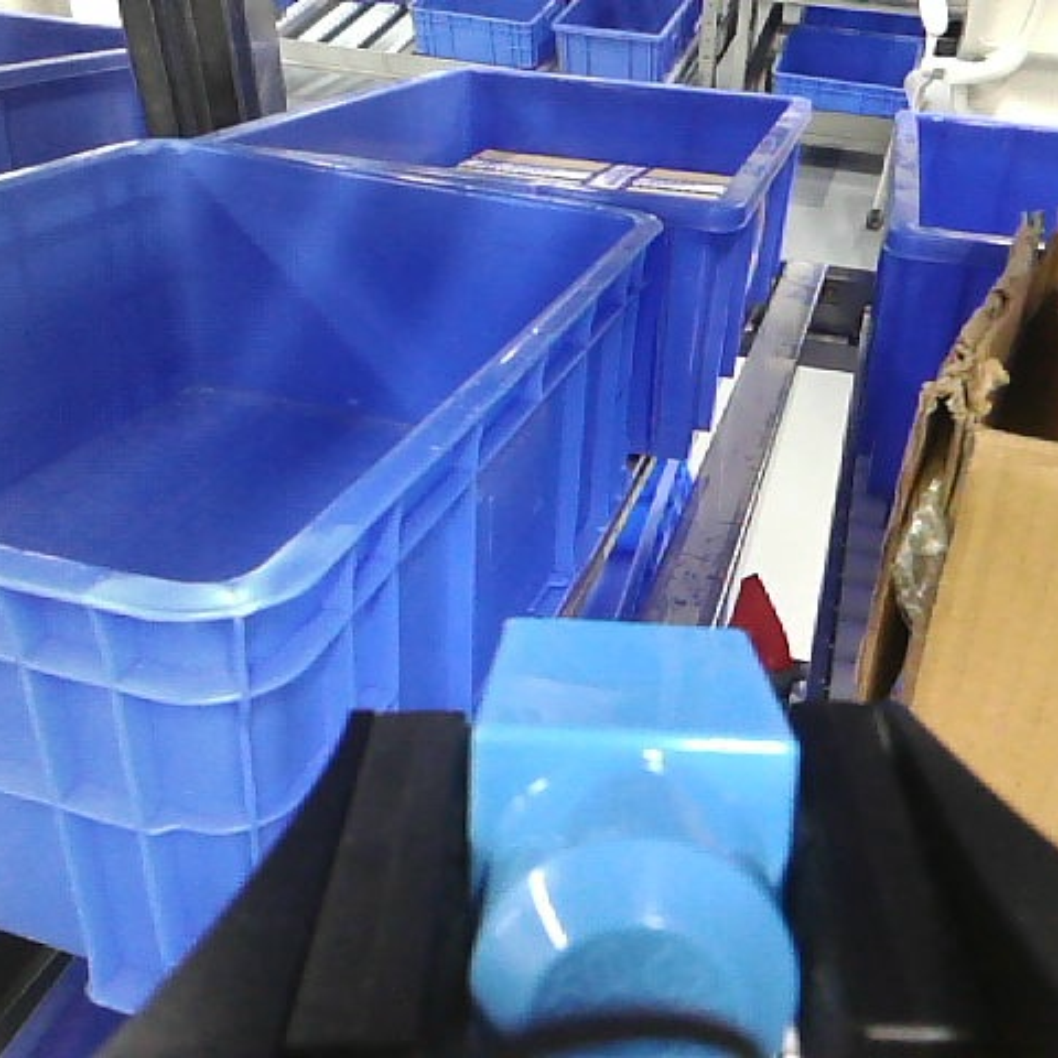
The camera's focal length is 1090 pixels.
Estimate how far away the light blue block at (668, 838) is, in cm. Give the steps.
Real size ≈ 2.9 cm
Edge pixels: (468, 838), (792, 838)
Apparent size = 792 - 468 = 324 px
Depth = focal length · real size / apparent size = 1090 · 2.9 / 324 = 9.8 cm
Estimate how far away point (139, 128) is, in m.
0.951
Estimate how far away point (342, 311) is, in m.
0.692
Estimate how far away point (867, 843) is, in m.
0.093
